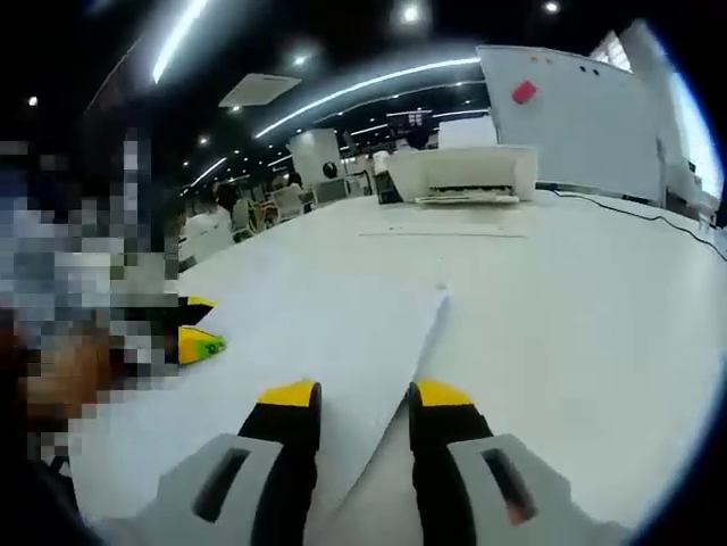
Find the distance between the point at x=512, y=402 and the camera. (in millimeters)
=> around 94 millimeters
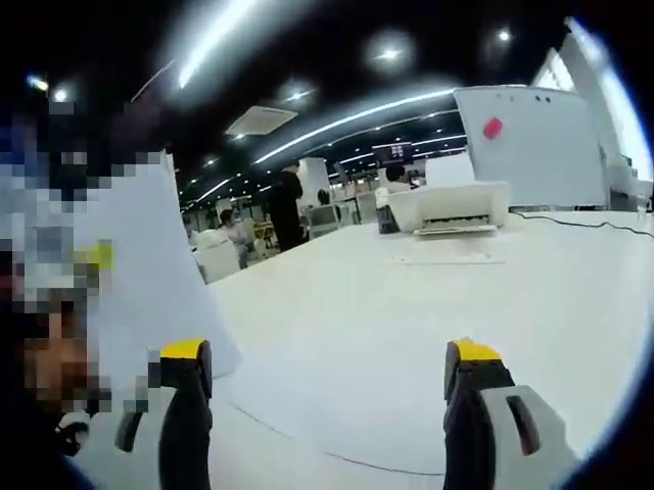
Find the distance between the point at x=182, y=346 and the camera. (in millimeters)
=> around 79 millimeters
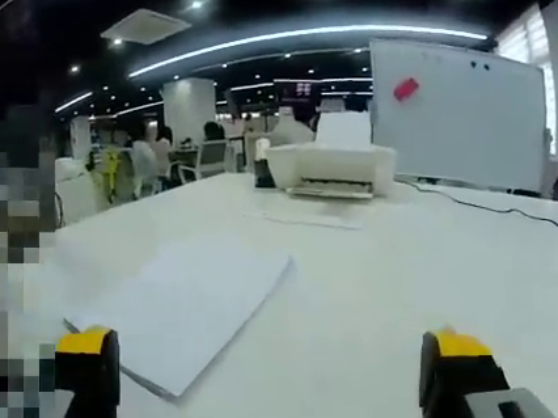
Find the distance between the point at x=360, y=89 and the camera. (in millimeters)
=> around 4963 millimeters
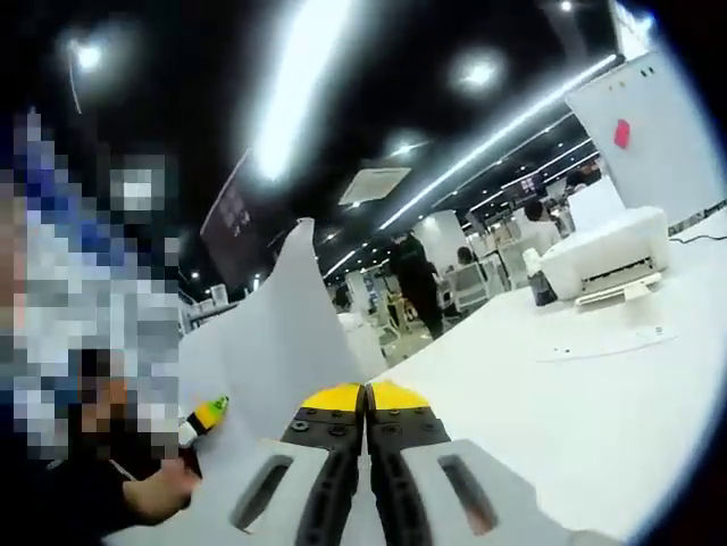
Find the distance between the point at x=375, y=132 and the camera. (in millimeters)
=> around 2606 millimeters
